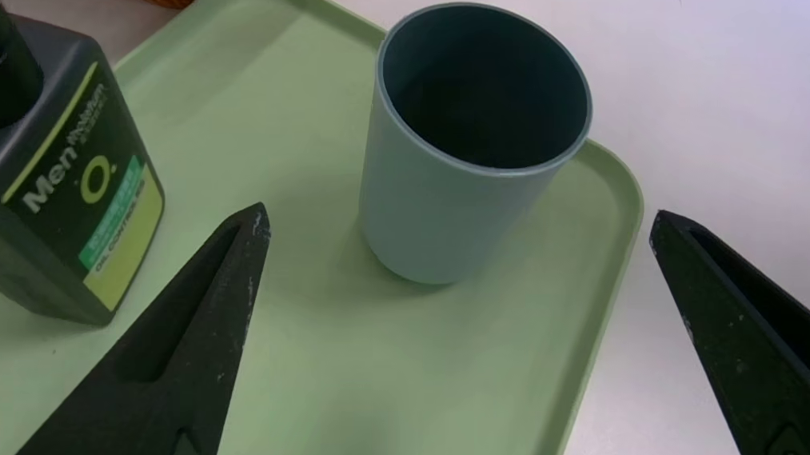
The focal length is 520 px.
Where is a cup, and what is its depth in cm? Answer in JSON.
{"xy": [481, 111], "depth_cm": 21.4}
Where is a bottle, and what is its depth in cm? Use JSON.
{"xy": [37, 191], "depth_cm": 13.9}
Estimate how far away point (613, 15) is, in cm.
36.8
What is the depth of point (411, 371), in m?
0.224
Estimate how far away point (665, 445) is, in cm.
23.1
